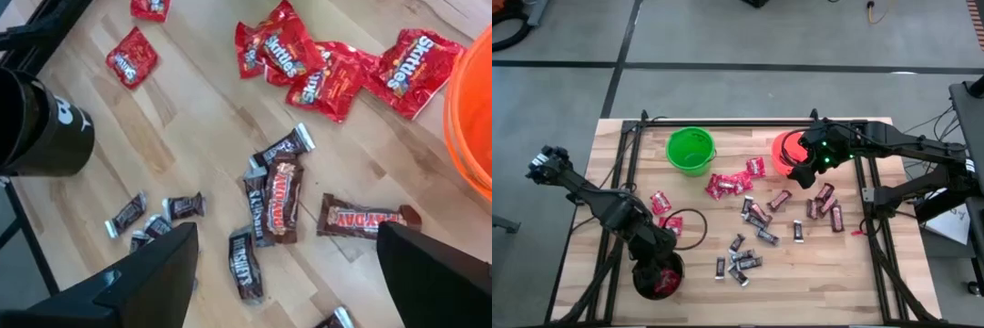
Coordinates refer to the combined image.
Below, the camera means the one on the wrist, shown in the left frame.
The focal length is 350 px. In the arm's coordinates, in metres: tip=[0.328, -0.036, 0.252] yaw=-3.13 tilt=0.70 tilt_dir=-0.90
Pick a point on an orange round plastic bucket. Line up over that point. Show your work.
Orange round plastic bucket: at (478, 130)
Going straight down, the gripper lands at: (396, 241)
Error right in the image ≈ 0.077 m
Error up in the image ≈ 0.097 m
Image right, in the arm's axes = (cos(yaw), sin(yaw)) = (cos(-3.13), sin(-3.13)) = (-1.000, -0.012)
Image up, in the arm's axes = (-sin(yaw), cos(yaw)) = (0.012, -1.000)
Move = error right · image right + error up · image up = 0.077 · (-1.000, -0.012) + 0.097 · (0.012, -1.000) = (-0.076, -0.098) m
Goal = tip + move = (0.328, -0.036) + (-0.076, -0.098) = (0.252, -0.134) m
Distance to move = √((-0.076)² + (-0.098)²) = 0.124 m
Lined up already (within 0.02 m)? 0.124 ≥ 0.02, so no
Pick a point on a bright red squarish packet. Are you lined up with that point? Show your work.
Bright red squarish packet: at (417, 53)
Going straight down, the gripper lands at: (396, 241)
Error right in the image ≈ 0.033 m
Error up in the image ≈ 0.177 m
Image right, in the arm's axes = (cos(yaw), sin(yaw)) = (cos(-3.13), sin(-3.13)) = (-1.000, -0.012)
Image up, in the arm's axes = (-sin(yaw), cos(yaw)) = (0.012, -1.000)
Move = error right · image right + error up · image up = 0.033 · (-1.000, -0.012) + 0.177 · (0.012, -1.000) = (-0.031, -0.177) m
Goal = tip + move = (0.328, -0.036) + (-0.031, -0.177) = (0.297, -0.213) m
Distance to move = √((-0.031)² + (-0.177)²) = 0.180 m
Lined up (within 0.02 m)? 0.180 ≥ 0.02, so no
